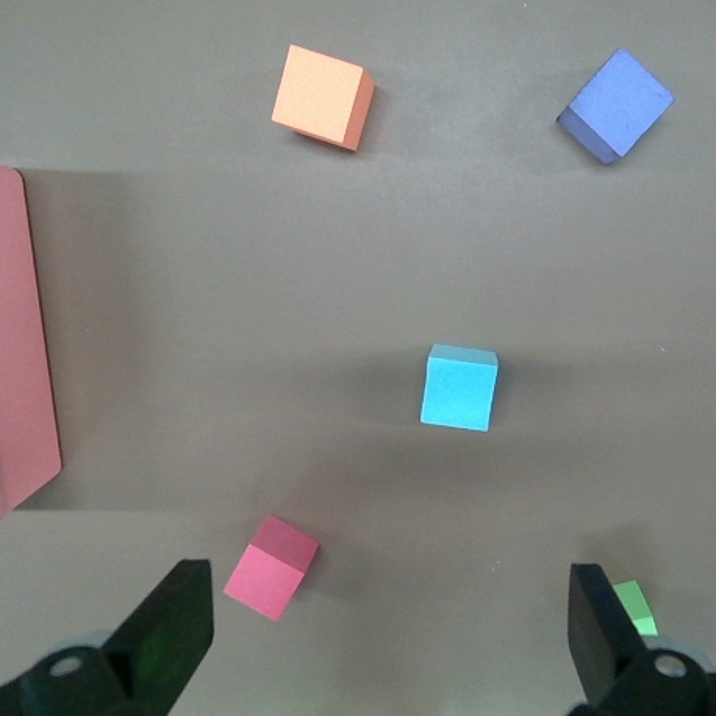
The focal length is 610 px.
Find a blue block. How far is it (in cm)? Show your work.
Pixel: (622, 99)
Edge pixels: (588, 83), (643, 132)
Span in pixels = √((643 - 588)² + (132 - 83)²) = 74 px
Real span ≈ 5.6 cm
Depth = focal length · real span / span in pixels = 610 · 5.6 / 74 = 46.2 cm
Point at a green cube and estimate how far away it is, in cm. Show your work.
Pixel: (630, 587)
Edge pixels: (623, 582), (650, 635)
Span in pixels = √((650 - 623)² + (635 - 582)²) = 59 px
Real span ≈ 5.8 cm
Depth = focal length · real span / span in pixels = 610 · 5.8 / 59 = 60.0 cm
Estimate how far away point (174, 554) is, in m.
0.63
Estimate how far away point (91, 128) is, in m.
0.55
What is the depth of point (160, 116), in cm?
54.0
